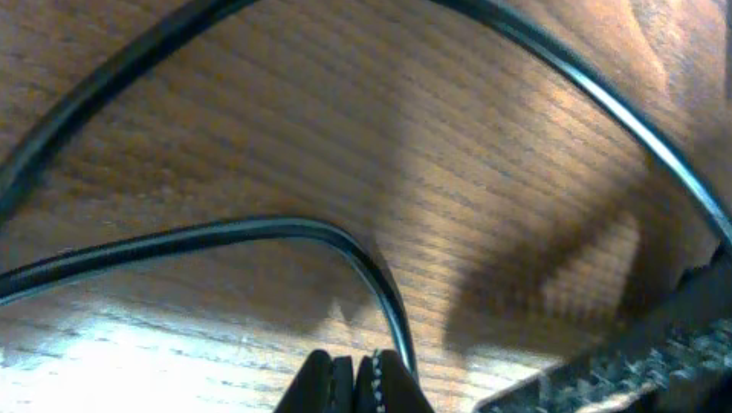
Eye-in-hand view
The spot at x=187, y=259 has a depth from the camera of 9 cm.
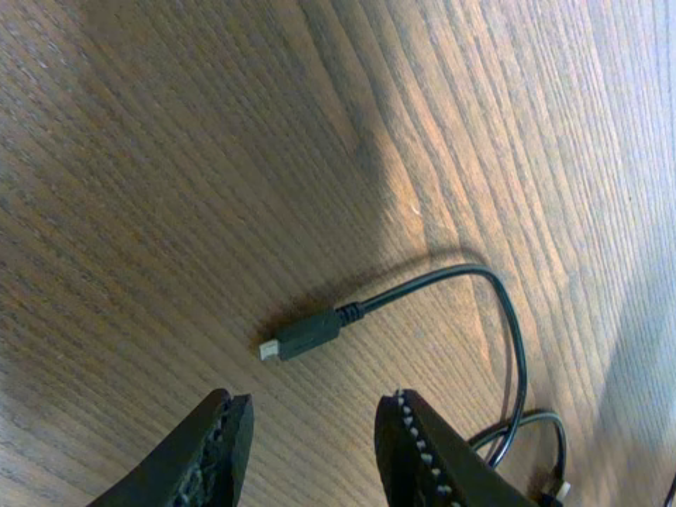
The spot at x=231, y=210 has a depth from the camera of 13 cm.
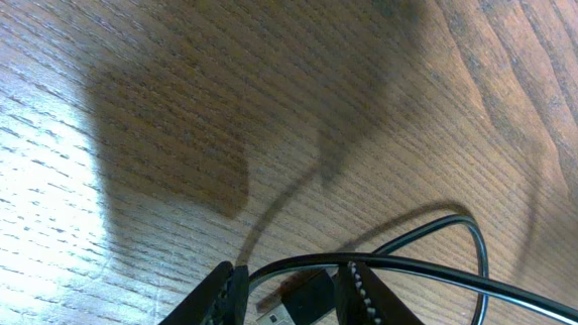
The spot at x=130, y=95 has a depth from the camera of 9 cm.
